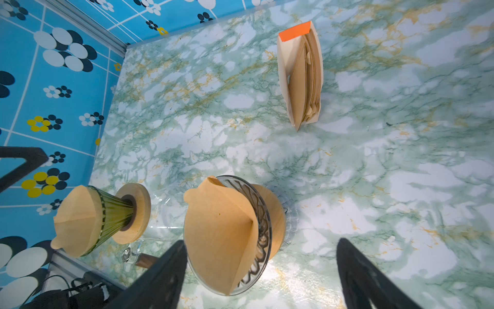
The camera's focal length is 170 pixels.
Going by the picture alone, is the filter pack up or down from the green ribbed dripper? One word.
Up
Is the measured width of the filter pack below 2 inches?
No
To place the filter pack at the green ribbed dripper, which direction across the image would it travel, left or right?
Left
